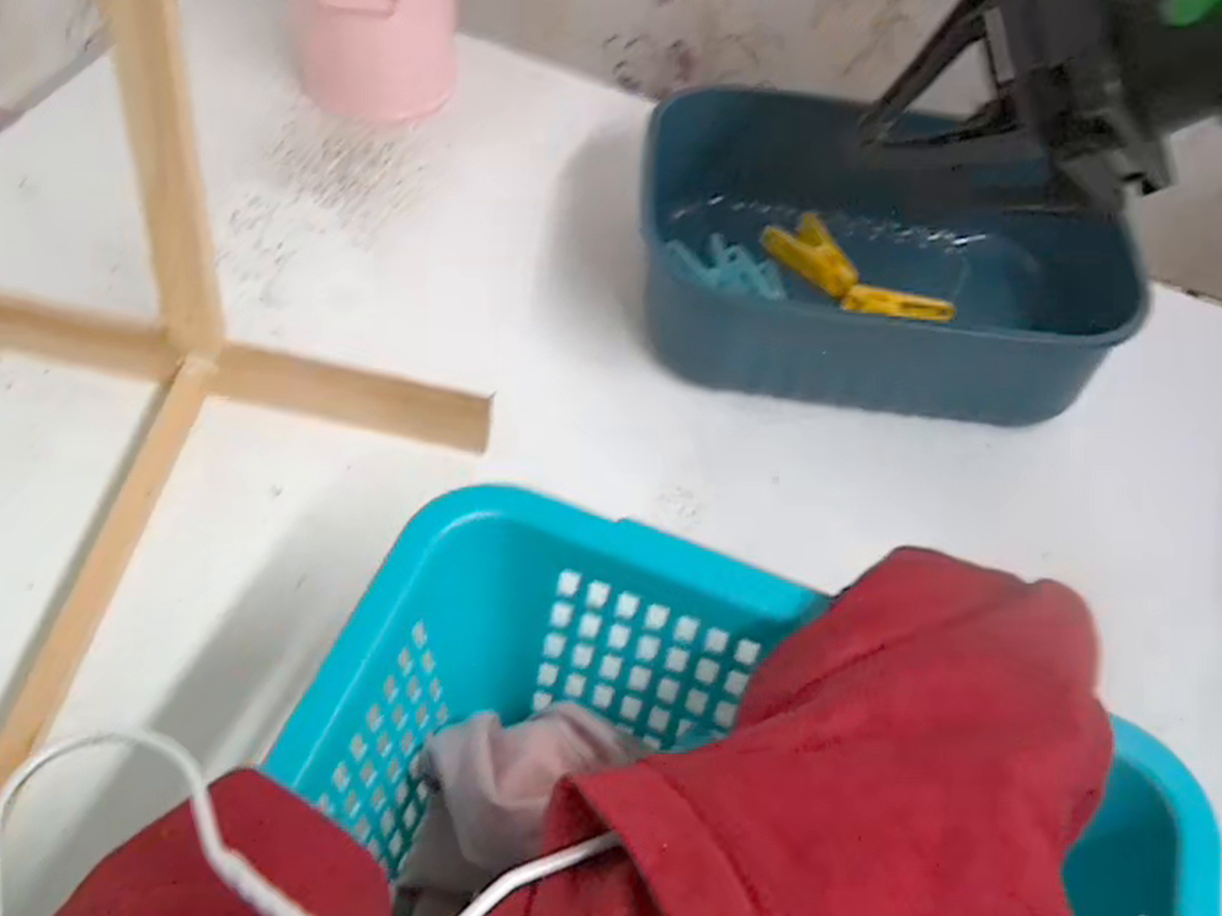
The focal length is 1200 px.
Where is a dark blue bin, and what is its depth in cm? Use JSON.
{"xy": [986, 239], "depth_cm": 66.5}
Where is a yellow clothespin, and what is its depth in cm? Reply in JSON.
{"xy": [808, 253], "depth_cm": 63.9}
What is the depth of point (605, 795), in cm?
27.7
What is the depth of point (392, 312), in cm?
60.2
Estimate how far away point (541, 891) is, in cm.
27.7
